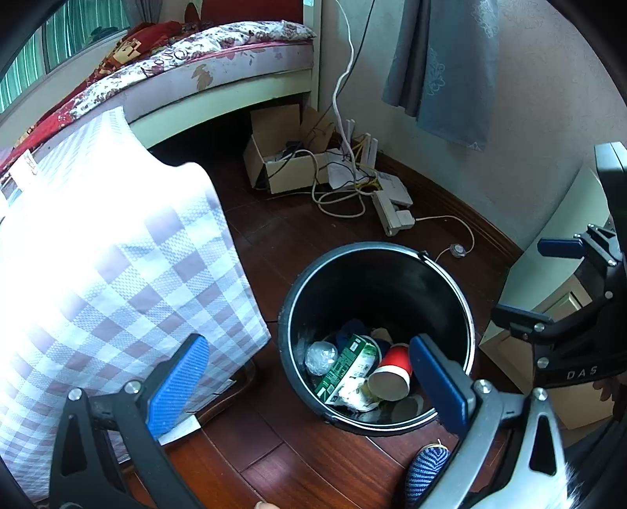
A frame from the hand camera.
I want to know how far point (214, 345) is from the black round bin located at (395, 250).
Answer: 25.6 centimeters.
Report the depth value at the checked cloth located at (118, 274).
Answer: 8.0 centimeters.
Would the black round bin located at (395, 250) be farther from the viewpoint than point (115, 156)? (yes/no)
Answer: Yes.
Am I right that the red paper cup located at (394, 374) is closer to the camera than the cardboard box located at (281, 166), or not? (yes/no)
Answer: Yes.
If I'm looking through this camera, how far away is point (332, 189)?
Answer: 74.2 centimeters.
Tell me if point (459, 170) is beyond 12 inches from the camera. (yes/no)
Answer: Yes.
